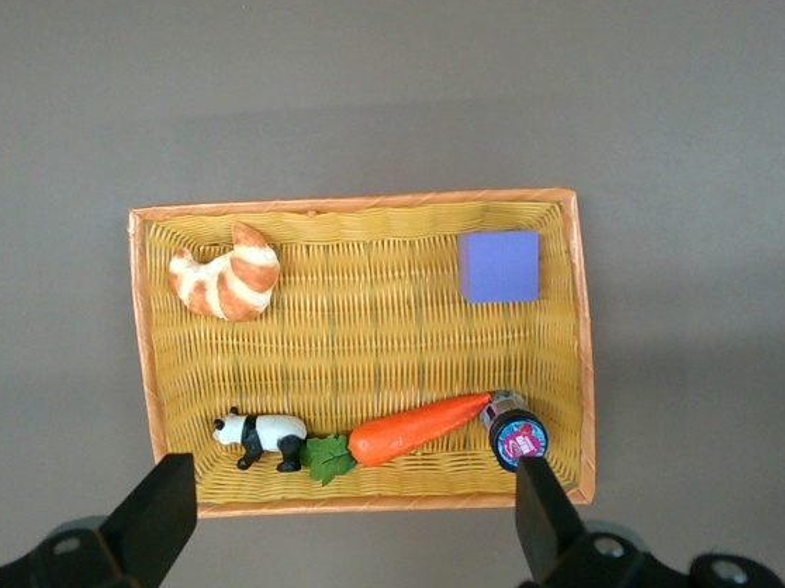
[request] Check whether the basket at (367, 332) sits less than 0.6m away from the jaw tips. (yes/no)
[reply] Yes
